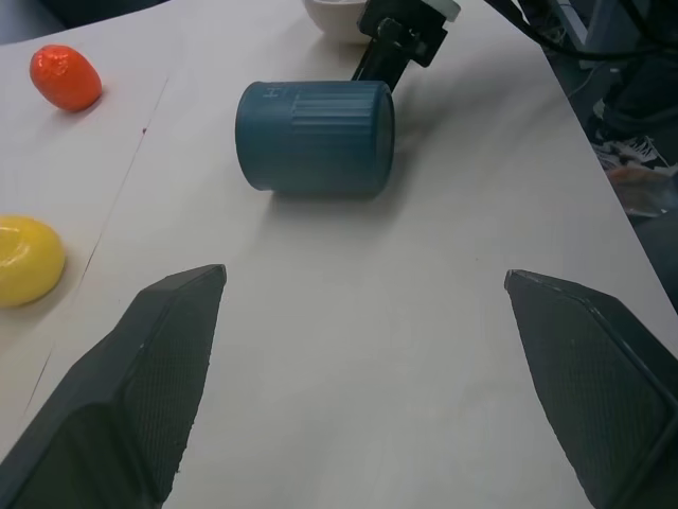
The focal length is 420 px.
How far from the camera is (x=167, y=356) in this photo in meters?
0.069

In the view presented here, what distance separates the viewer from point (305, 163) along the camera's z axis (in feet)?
0.878

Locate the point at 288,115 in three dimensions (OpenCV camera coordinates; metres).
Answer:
(-0.031, -0.088, 0.261)

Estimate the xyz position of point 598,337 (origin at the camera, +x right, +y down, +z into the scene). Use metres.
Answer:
(0.043, 0.014, 0.069)

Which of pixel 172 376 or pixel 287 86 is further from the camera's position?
pixel 287 86

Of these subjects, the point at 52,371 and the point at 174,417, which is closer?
the point at 174,417

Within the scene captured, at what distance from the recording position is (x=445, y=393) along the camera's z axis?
0.223 metres

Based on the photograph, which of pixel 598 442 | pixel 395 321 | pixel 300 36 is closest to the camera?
pixel 598 442

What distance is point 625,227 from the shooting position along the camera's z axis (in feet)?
0.857

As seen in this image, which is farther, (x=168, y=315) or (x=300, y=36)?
(x=300, y=36)

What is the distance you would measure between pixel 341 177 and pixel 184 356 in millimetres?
211

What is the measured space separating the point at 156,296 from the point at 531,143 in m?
0.303

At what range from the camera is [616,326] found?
0.222 feet

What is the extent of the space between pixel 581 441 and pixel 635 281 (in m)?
0.212

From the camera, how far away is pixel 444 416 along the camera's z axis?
217 mm

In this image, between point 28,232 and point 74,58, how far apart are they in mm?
249

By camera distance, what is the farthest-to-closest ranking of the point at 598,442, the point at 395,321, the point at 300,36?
the point at 300,36 > the point at 395,321 > the point at 598,442

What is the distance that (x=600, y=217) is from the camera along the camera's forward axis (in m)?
0.268

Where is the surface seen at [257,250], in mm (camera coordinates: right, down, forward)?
(-59, -4, 303)

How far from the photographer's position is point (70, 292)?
1.040 ft

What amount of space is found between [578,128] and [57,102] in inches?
20.01

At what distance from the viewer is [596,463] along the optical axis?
0.070 m

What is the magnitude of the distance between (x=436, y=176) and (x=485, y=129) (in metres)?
0.058
